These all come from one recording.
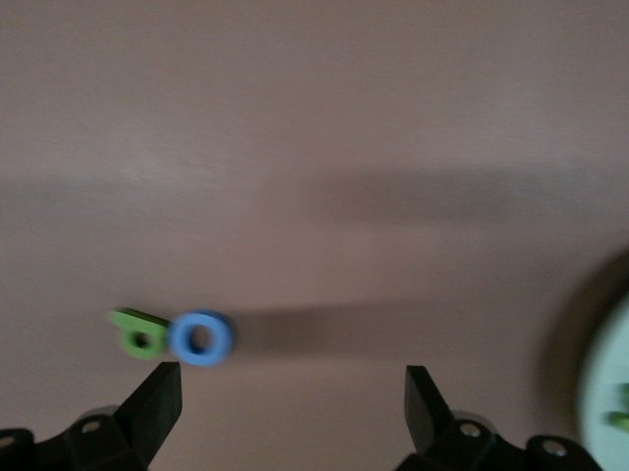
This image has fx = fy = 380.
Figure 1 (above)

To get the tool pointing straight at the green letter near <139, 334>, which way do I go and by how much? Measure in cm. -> 9.6 cm left; 0.0 cm up
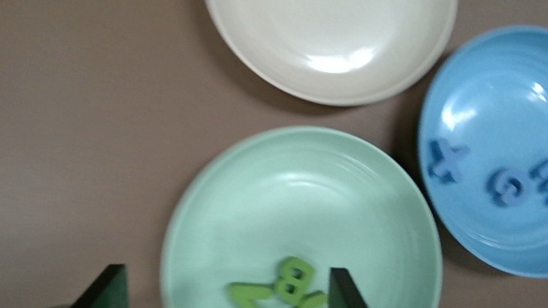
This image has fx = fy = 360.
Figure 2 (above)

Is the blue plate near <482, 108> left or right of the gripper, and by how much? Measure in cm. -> 20.7 cm right
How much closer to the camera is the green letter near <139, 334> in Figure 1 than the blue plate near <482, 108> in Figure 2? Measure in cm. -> 8.0 cm
